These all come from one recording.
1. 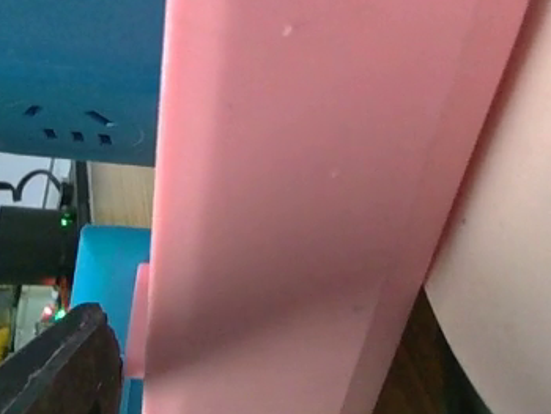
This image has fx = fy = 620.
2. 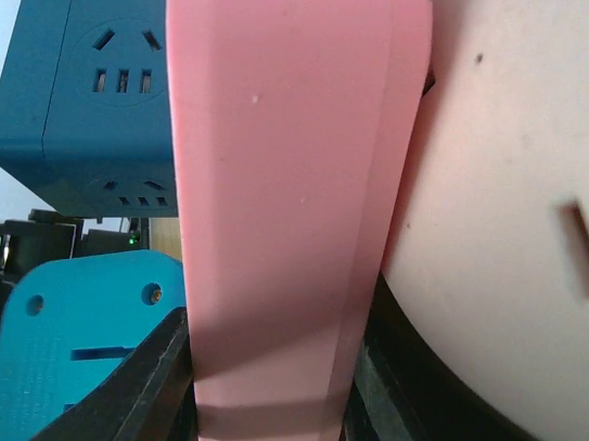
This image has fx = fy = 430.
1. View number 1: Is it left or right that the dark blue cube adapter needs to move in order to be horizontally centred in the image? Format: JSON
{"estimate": "right"}
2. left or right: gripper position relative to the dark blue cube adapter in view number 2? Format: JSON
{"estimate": "right"}
